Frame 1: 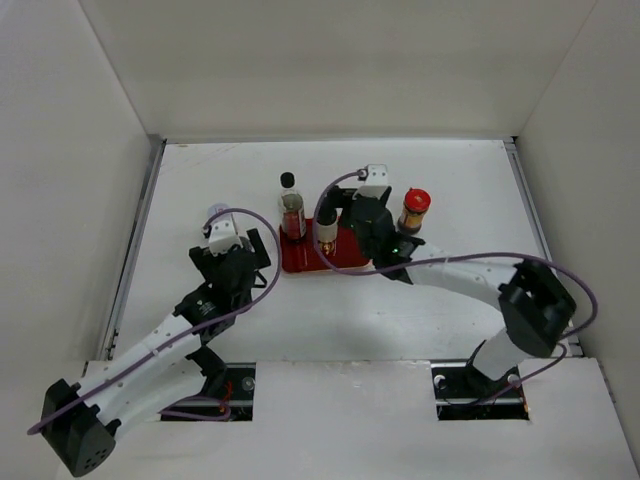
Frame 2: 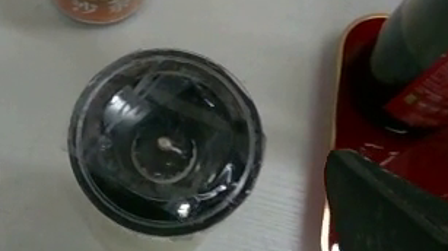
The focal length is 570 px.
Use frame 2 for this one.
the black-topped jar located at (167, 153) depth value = 18 centimetres
